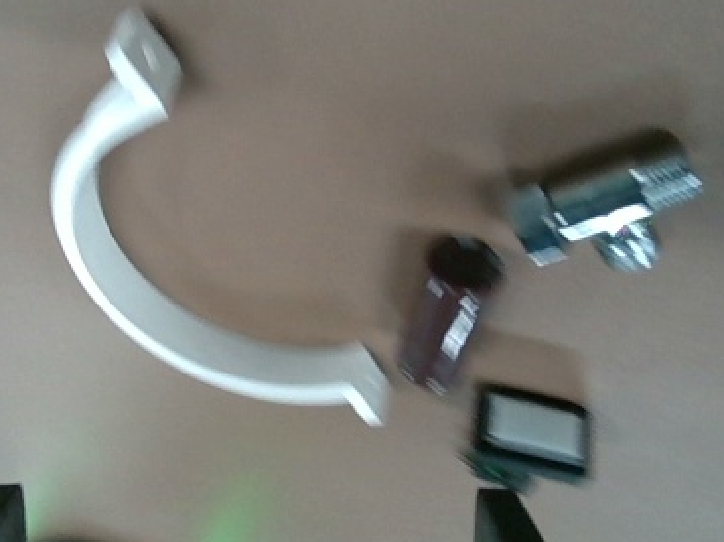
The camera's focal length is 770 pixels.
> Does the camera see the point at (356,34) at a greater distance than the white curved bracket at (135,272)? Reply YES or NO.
NO.
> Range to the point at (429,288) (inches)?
11.3in.
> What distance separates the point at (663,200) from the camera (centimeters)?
24.7cm.
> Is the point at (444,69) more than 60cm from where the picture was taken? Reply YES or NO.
NO.
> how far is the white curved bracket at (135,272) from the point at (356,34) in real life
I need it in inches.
6.2in.
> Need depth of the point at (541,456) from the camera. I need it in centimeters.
33.5cm.
